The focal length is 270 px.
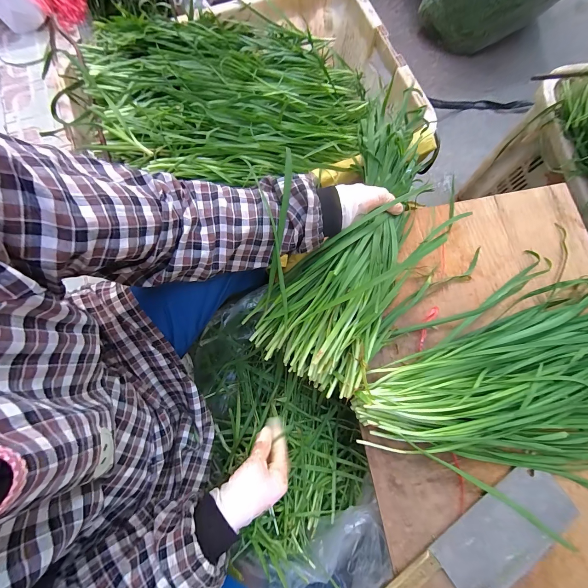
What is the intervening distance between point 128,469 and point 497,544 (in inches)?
18.94

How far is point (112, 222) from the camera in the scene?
0.739ft

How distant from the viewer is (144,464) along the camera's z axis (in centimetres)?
33.1

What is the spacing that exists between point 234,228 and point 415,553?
47.6 cm

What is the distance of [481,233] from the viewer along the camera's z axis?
440 millimetres

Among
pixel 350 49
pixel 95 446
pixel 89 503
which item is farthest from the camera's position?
pixel 350 49

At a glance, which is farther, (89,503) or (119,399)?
(119,399)

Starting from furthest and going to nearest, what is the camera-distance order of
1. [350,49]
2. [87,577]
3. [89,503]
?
[350,49]
[87,577]
[89,503]

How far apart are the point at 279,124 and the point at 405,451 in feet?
1.910

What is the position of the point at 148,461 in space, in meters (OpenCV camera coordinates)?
(-0.186, 0.214, 0.342)

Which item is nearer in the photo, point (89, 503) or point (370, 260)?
point (89, 503)

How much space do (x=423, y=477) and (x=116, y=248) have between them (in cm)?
46.9

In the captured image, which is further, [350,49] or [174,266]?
[350,49]

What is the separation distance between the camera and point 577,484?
14.51 inches

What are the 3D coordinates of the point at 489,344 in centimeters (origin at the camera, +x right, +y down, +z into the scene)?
(27.2, 7.1, 37.3)

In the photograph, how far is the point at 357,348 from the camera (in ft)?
1.162

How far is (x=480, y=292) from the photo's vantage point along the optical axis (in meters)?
0.423

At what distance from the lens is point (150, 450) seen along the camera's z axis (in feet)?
1.134

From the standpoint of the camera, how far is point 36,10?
775 millimetres

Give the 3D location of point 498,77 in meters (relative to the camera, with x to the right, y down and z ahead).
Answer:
(0.741, -0.783, 0.968)

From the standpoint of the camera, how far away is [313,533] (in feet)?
1.480

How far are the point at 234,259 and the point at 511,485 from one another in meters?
0.491

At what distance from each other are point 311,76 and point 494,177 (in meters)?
0.511
